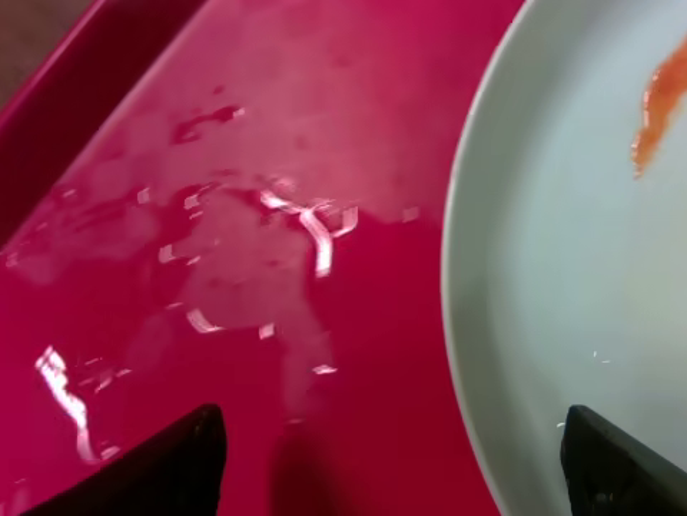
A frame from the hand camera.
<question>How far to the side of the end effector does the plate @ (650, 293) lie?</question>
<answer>6.0 cm right</answer>
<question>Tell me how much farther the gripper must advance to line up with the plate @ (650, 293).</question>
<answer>roughly 2.3 cm</answer>
